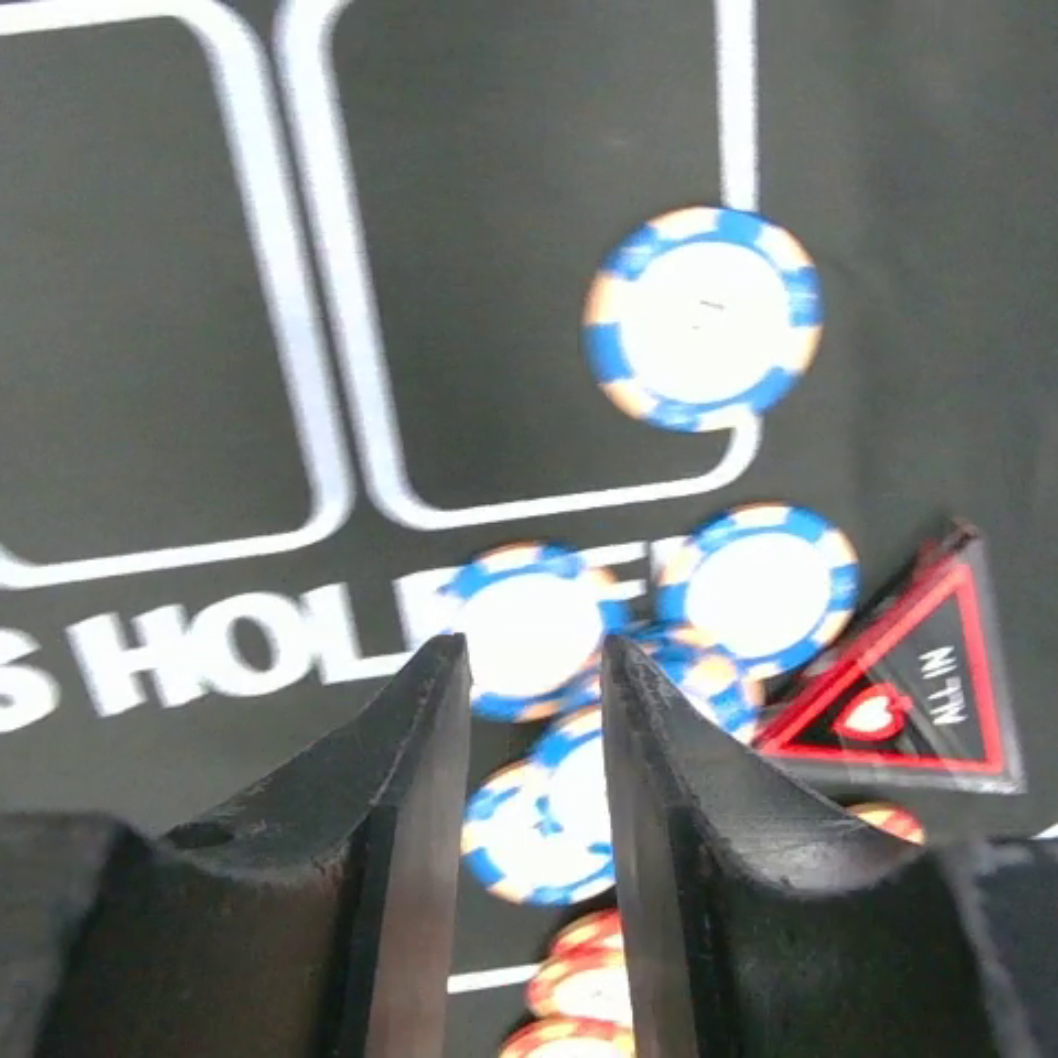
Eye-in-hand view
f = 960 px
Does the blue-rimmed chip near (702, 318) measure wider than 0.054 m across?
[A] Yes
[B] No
B
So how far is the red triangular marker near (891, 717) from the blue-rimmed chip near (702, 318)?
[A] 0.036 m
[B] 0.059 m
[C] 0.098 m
C
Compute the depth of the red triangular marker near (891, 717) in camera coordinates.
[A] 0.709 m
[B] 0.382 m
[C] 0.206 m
C
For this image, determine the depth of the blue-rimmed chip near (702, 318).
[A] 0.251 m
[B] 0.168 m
B
